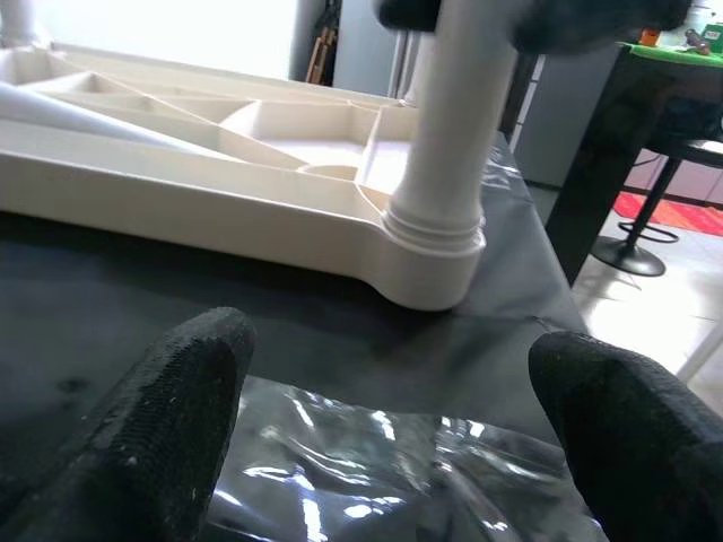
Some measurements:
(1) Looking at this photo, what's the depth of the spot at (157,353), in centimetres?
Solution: The spot at (157,353) lies at roughly 7.3 cm from the camera.
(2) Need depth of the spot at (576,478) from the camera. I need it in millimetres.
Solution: The distance between the lens and the spot at (576,478) is 85 mm.
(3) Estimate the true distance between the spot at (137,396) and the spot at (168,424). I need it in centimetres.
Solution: distance from the spot at (137,396) to the spot at (168,424) is roughly 0.6 cm
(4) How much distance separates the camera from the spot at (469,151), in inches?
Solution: The spot at (469,151) appears at a camera distance of 9.0 in.
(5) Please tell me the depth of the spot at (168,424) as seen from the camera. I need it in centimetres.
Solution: The distance between the lens and the spot at (168,424) is 6.3 cm.
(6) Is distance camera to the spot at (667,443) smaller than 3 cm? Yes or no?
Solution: no
